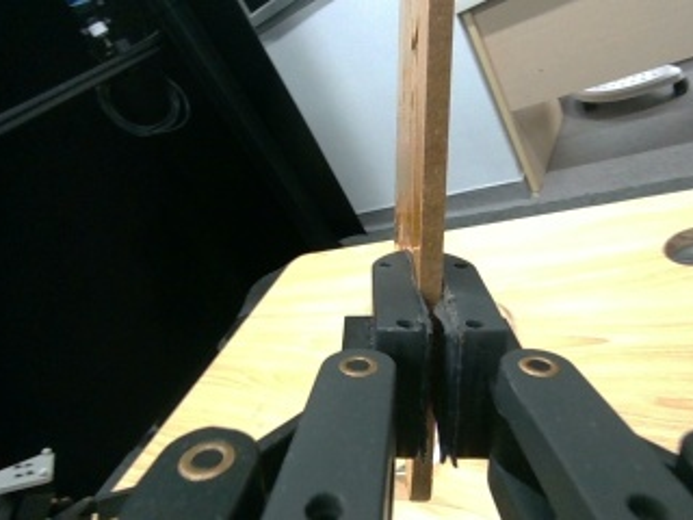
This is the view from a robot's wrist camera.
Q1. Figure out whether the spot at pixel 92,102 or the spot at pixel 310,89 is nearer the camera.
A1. spot at pixel 92,102

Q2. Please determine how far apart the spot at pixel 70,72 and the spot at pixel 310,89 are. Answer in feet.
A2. 2.5

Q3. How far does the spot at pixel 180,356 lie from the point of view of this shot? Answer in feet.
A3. 5.1

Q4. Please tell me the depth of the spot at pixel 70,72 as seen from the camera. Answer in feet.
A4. 4.5

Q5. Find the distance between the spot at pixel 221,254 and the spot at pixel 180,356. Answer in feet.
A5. 1.2

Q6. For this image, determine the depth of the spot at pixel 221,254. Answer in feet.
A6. 5.5

